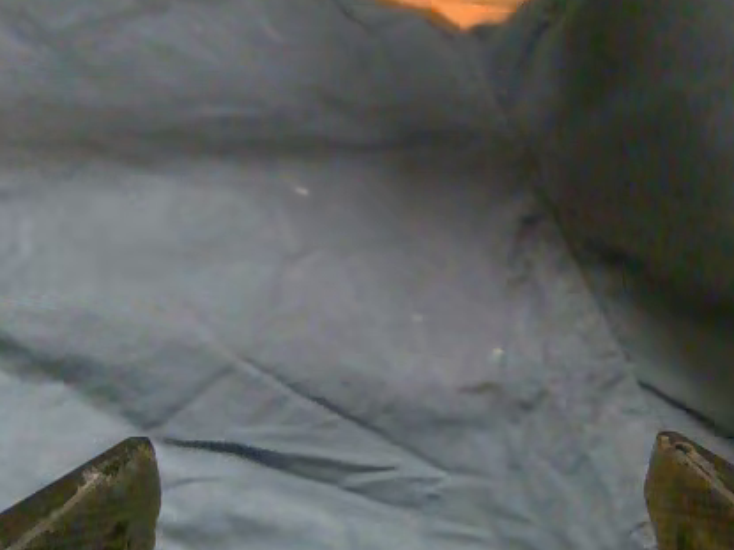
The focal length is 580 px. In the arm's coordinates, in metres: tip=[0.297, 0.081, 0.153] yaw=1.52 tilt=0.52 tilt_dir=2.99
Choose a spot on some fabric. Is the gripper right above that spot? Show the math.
Fabric: pixel (213, 183)
Going straight down, the gripper lands at: (378, 381)
Error right in the picture ~ -0.077 m
Error up in the picture ~ 0.088 m
Picture right, in the arm's axes = (cos(yaw), sin(yaw)) = (cos(1.52), sin(1.52)) = (0.051, 0.999)
Picture up, in the arm's axes = (-sin(yaw), cos(yaw)) = (-0.999, 0.051)
Move = error right * picture right + error up * picture up = -0.077 * (0.051, 0.999) + 0.088 * (-0.999, 0.051) = (-0.092, -0.072) m
New position = tip + move = (0.297, 0.081) + (-0.092, -0.072) = (0.205, 0.009) m
Distance to move = sqrt((-0.092)**2 + (-0.072)**2) = 0.117 m
Lined up (within 0.02 m)? 0.117 >= 0.02, so no
